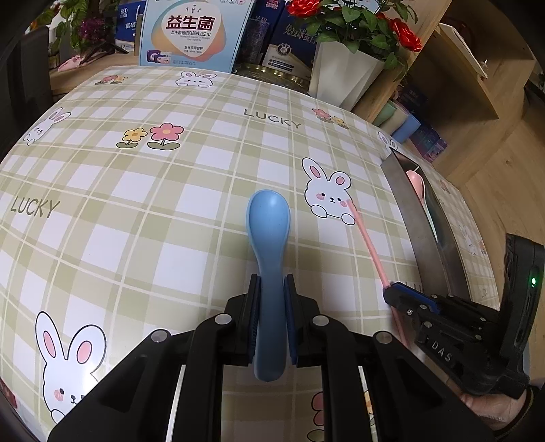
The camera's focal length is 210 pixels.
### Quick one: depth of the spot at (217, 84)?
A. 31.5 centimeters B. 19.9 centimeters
A

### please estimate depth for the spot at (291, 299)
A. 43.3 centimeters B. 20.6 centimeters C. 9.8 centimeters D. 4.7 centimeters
C

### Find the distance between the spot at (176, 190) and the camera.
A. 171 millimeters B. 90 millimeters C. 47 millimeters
A

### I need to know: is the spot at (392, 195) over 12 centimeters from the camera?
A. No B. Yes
B

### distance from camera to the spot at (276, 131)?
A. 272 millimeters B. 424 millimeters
A

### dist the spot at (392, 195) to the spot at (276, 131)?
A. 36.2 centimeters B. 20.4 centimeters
B

